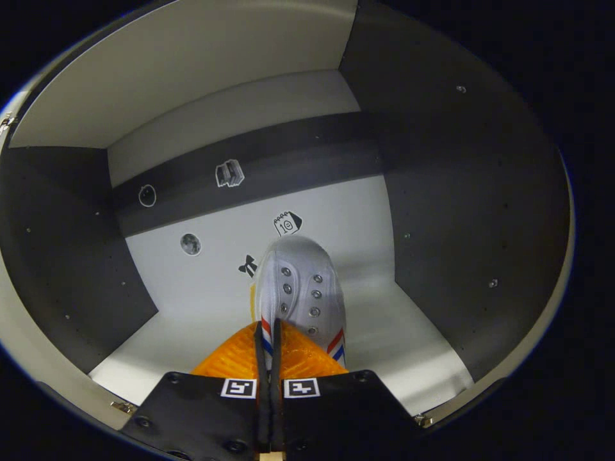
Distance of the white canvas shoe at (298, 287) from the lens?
0.149m
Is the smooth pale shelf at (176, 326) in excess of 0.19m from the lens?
yes
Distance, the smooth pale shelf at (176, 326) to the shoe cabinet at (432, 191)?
0.448m
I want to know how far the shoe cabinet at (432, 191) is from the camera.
0.177m
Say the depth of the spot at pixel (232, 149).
0.264m
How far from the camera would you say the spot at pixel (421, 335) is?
0.194m
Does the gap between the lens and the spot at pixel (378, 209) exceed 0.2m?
yes
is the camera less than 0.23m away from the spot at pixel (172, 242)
no
